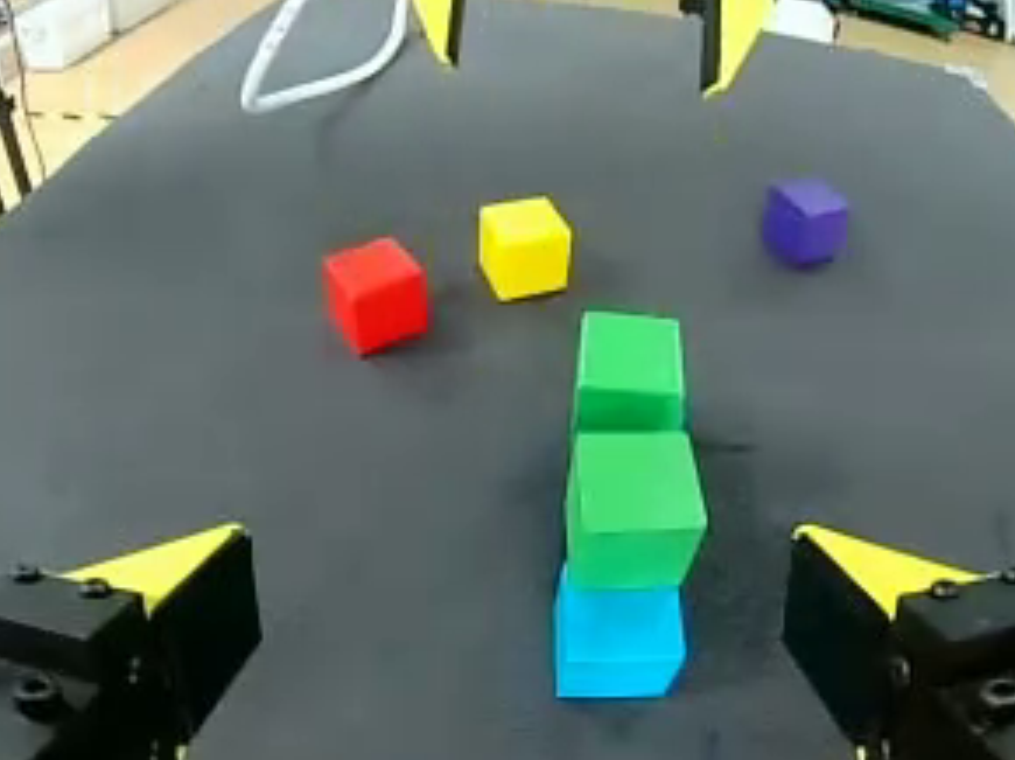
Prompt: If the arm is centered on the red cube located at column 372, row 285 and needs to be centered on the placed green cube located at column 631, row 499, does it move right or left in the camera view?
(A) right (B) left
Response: A

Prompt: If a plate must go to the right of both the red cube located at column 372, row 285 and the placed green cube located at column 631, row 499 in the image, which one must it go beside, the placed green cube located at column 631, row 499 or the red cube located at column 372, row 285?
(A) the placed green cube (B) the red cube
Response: A

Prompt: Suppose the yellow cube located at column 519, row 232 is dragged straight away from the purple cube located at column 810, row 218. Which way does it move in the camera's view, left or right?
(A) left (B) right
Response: A

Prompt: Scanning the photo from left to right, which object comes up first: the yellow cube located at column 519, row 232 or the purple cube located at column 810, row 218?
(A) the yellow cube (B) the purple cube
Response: A

